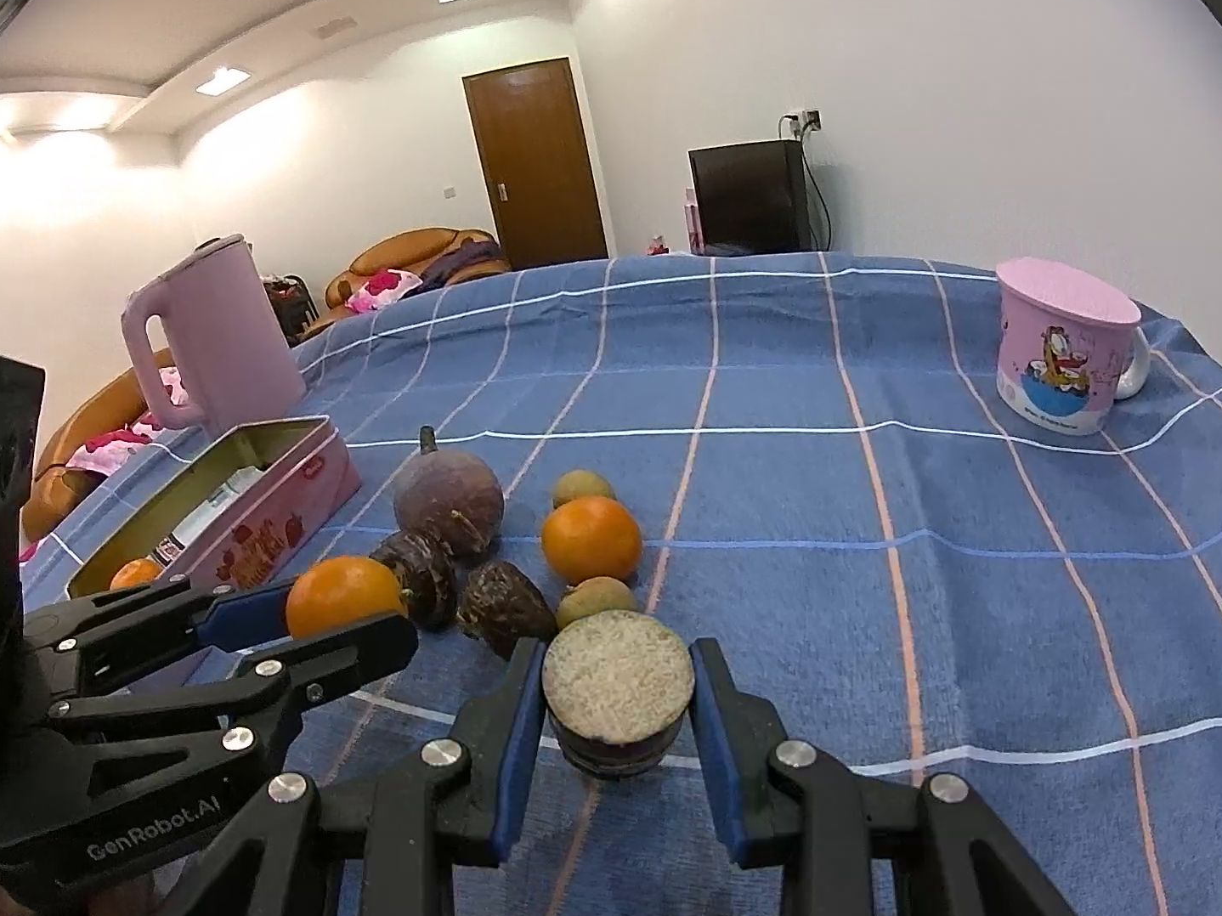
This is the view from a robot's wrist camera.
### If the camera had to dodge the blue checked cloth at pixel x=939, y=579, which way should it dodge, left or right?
left

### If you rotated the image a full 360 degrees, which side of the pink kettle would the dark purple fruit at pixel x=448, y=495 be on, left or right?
right

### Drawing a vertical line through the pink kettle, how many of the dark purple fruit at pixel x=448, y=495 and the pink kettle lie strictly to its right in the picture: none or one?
one

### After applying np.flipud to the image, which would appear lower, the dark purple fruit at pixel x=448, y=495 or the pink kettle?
the pink kettle

